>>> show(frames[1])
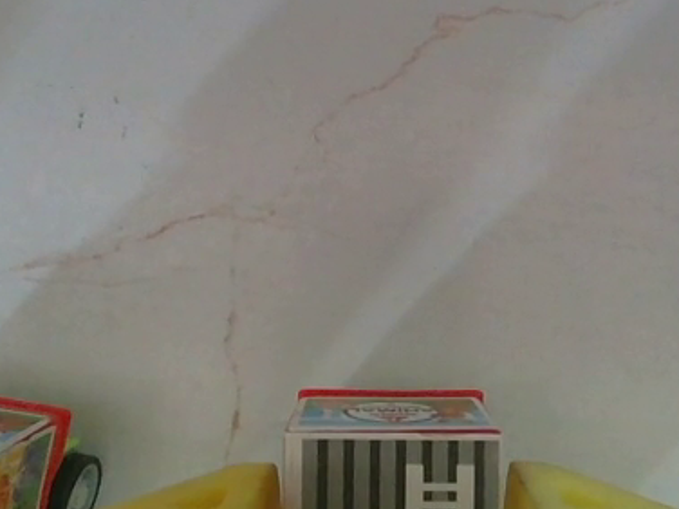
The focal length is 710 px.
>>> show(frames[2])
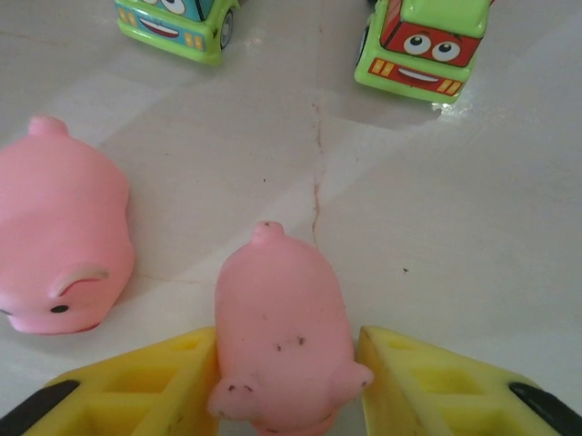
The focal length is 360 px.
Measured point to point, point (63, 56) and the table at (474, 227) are 130 millimeters apart.
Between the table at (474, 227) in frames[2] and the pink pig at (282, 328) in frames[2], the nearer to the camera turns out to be the pink pig.
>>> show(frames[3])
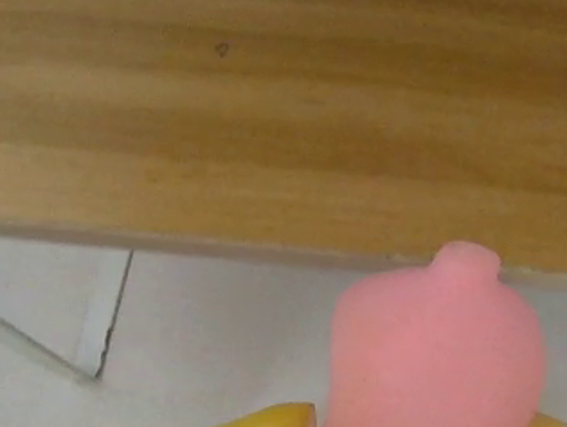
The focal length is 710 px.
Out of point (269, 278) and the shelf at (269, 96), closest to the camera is the shelf at (269, 96).
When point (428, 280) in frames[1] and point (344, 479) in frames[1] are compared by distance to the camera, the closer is point (344, 479) in frames[1].
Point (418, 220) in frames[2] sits 102 millimeters from the camera.
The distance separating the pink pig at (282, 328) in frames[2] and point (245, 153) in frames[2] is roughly 52 millimeters.
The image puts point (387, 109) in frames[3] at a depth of 156 millimeters.
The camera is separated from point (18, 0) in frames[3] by 179 millimeters.
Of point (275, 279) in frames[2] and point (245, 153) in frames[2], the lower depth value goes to point (275, 279) in frames[2].
